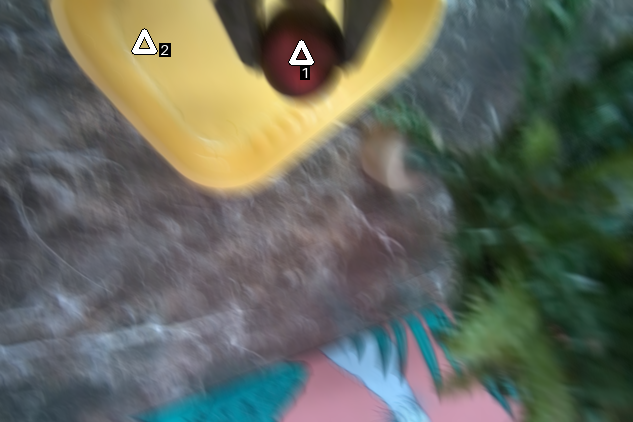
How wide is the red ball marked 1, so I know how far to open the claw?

~2.5 centimetres

